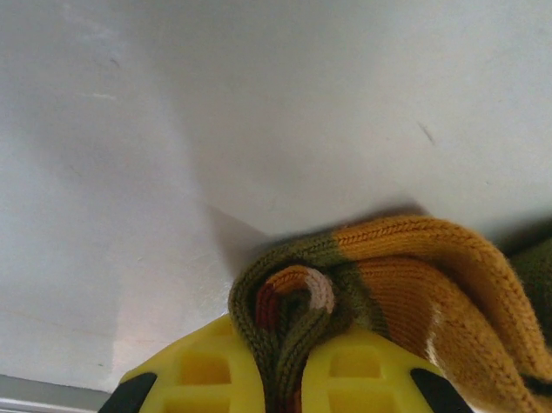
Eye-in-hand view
how far the surface at 26,320 from the olive-brown sock seen at 407,276
Answer in a sentence. Answer: The actual distance between the surface at 26,320 and the olive-brown sock seen at 407,276 is close to 10.9 cm.
Camera distance of the olive-brown sock seen at 407,276? Answer in a sentence. Answer: Measured from the camera, the olive-brown sock seen at 407,276 is 7.8 cm away.
The surface at 26,320 and the surface at 265,248: which is further from the camera? Answer in a sentence. Answer: Of the surface at 26,320 and the surface at 265,248, the one sitting further away is the surface at 26,320.
distance from the surface at 265,248 to the surface at 44,255? Answer in a sentence. Answer: The surface at 44,255 lies at a distance from the surface at 265,248 of about 5.2 cm.
Find the distance between the surface at 499,209 and the surface at 519,389. Answer in a sentence. Answer: Between the surface at 499,209 and the surface at 519,389, the distance is 3.9 cm.
